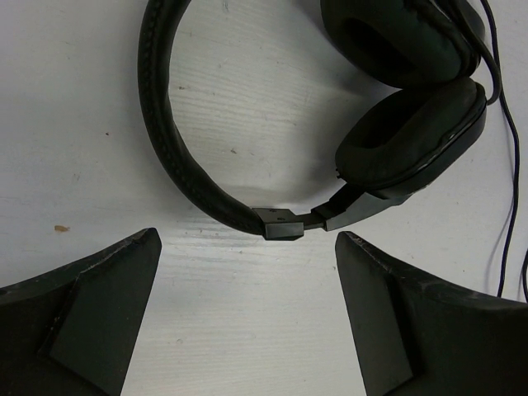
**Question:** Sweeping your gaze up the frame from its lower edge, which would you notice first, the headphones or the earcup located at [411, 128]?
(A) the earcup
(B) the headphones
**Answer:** A

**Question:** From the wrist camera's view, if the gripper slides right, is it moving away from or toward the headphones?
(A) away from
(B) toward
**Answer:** B

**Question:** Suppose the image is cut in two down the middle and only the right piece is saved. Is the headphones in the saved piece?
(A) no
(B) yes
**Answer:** B

